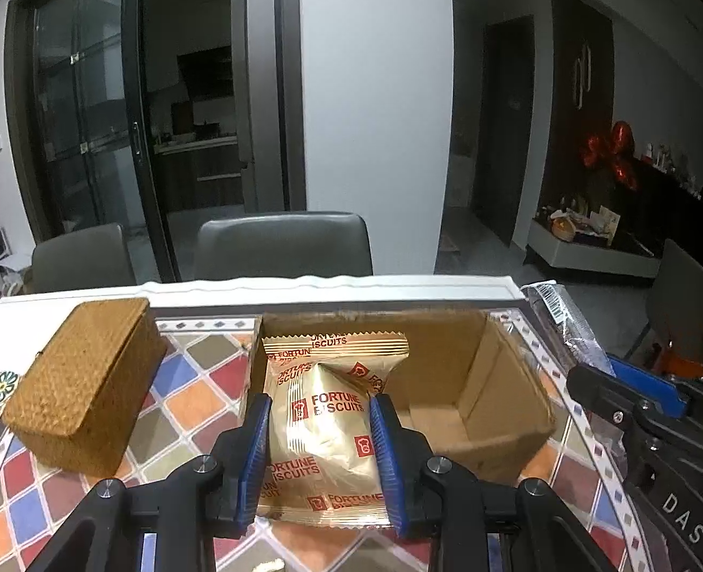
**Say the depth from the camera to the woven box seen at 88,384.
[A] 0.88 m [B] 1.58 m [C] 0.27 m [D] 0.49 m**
[C]

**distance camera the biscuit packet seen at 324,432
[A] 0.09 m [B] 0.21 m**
[A]

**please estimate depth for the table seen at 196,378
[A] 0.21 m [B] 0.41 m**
[B]

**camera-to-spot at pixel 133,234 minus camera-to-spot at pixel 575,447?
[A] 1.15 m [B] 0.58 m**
[A]

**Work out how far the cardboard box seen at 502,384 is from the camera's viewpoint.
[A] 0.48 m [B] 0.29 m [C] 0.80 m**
[B]

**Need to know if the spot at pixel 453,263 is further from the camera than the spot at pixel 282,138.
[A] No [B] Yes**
[B]

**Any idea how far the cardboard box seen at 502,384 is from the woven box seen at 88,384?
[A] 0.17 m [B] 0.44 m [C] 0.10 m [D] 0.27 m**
[B]

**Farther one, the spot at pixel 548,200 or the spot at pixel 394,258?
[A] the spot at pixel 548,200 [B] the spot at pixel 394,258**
[A]

